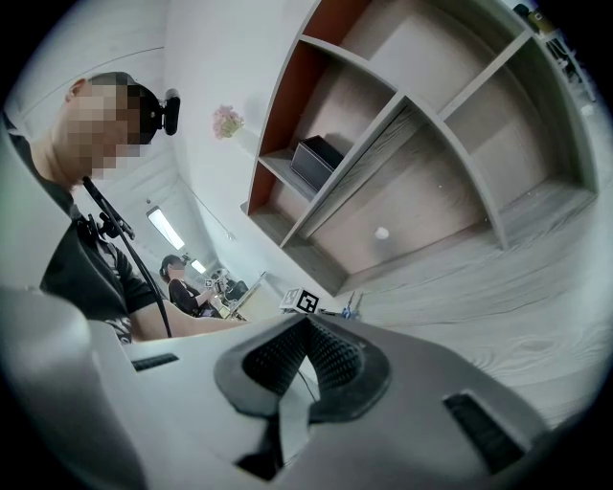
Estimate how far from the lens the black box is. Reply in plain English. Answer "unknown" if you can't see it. Around 0.306 m.
